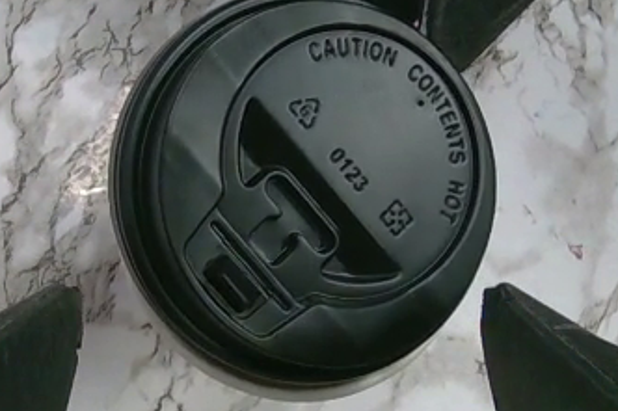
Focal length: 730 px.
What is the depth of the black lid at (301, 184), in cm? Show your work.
Actual size ≈ 8.6 cm
Edges: (165, 48), (440, 323)
Size in the image = sqrt((440 - 165)^2 + (323 - 48)^2) = 389 px
Distance from the camera = focal length * actual size / size in the image = 730 * 8.6 / 389 = 16.1 cm
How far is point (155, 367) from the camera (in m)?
0.266
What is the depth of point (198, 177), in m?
0.147
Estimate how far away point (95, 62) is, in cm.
27.3
